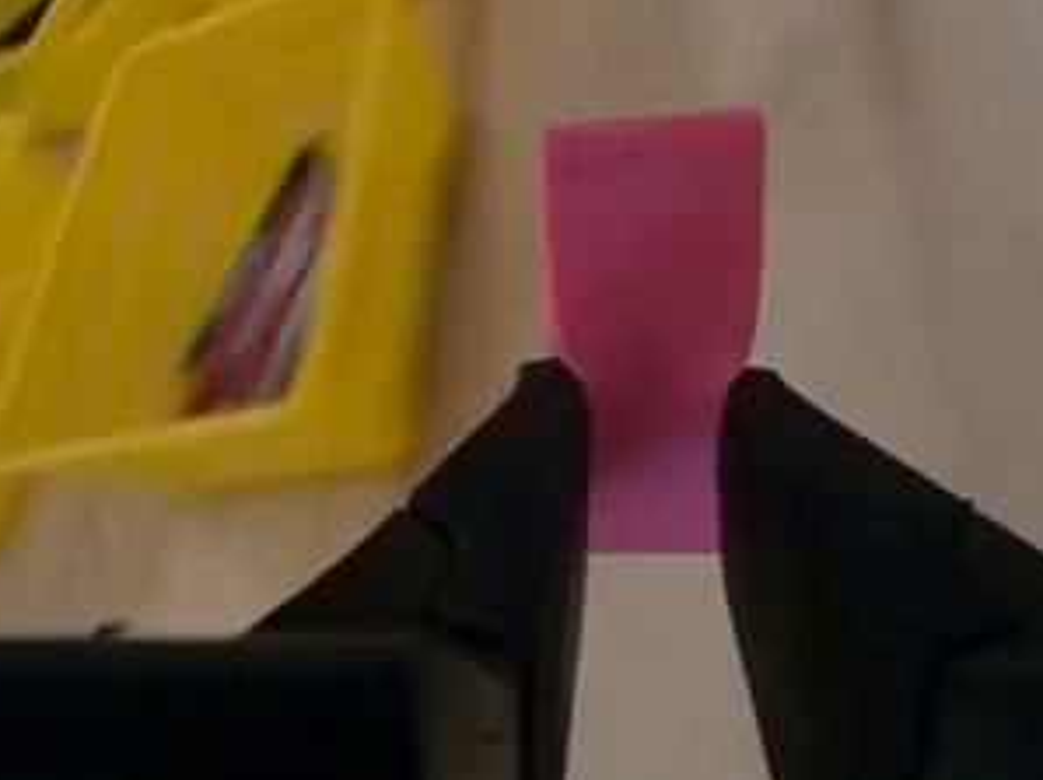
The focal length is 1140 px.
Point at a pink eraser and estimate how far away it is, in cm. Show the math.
Pixel: (656, 176)
Edges: (551, 332), (754, 332)
Apparent size = 754 - 551 = 203 px
Actual size ~ 1.9 cm
Distance from the camera = focal length * actual size / apparent size = 1140 * 1.9 / 203 = 10.7 cm
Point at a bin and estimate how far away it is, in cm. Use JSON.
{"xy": [299, 71], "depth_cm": 37.1}
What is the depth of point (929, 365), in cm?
25.1
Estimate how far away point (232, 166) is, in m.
0.392
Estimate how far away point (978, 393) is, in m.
0.242
